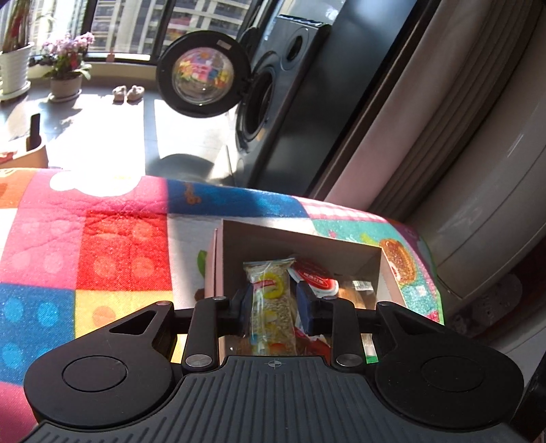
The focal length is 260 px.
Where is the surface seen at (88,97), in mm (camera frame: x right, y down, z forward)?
(-1345, -923, 1311)

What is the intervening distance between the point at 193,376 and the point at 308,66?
2.825ft

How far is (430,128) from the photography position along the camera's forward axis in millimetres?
439

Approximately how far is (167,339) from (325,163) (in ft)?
1.97

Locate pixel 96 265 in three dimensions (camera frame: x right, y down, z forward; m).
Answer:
(-0.172, 0.039, 0.202)

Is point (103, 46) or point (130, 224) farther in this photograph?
point (103, 46)

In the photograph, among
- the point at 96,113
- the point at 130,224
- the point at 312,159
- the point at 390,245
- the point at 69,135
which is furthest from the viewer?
the point at 96,113

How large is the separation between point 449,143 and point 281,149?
1.781 ft

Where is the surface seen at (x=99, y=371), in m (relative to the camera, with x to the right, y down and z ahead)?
(-0.046, 0.038, 0.047)

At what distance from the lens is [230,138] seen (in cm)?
138.5

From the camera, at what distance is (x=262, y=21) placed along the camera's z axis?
134.9 cm

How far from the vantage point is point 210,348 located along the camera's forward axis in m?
0.07

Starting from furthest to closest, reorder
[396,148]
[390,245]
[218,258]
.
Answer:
[396,148], [390,245], [218,258]

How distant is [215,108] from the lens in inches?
49.19

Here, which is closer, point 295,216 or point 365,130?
point 295,216

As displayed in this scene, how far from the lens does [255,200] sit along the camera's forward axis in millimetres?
350

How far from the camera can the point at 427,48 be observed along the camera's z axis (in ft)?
1.10

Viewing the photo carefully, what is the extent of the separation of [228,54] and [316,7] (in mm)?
510

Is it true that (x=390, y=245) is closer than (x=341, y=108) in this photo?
Yes

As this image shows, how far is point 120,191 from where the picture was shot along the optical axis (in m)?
0.27

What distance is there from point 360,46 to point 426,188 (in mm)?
423

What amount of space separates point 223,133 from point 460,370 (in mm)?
1694

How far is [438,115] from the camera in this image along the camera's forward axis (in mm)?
420
